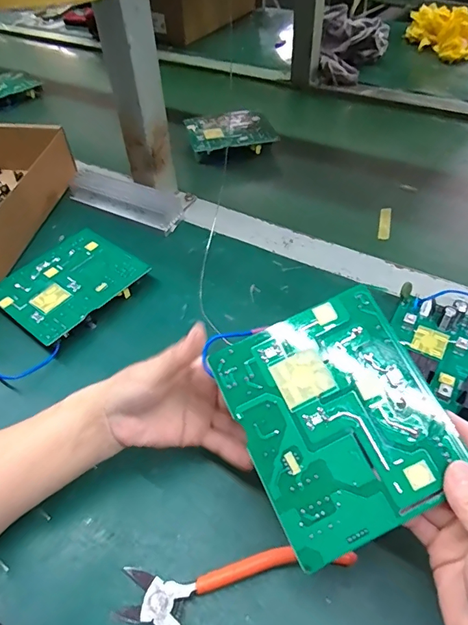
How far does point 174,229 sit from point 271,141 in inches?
9.43

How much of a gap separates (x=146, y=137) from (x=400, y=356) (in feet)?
1.244

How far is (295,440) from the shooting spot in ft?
0.844

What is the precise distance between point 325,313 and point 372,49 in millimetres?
769

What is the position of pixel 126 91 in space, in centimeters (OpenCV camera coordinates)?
(-11.5, -23.7, 45.7)

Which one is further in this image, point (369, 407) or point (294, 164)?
point (294, 164)

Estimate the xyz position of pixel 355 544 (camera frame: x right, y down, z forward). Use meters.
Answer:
(0.066, 0.126, 0.238)

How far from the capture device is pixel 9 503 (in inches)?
11.28

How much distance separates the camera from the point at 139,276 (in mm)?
451

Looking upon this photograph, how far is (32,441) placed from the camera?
0.952 ft

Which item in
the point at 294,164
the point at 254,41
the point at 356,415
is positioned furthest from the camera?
the point at 254,41

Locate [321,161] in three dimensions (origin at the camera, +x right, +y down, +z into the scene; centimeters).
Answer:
(12.8, -22.1, 62.4)

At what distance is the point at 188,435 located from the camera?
1.028 ft

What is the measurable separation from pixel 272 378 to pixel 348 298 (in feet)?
0.239

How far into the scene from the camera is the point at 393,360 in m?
0.269

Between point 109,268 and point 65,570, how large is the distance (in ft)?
0.887

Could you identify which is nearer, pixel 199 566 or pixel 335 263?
pixel 199 566

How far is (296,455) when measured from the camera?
254mm

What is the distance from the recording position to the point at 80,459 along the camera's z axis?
11.78 inches

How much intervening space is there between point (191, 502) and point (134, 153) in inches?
15.67

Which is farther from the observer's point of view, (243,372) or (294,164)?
(294,164)

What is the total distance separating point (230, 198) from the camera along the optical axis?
0.617m

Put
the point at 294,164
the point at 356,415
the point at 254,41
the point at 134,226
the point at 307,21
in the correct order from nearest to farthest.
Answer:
the point at 356,415
the point at 134,226
the point at 294,164
the point at 307,21
the point at 254,41
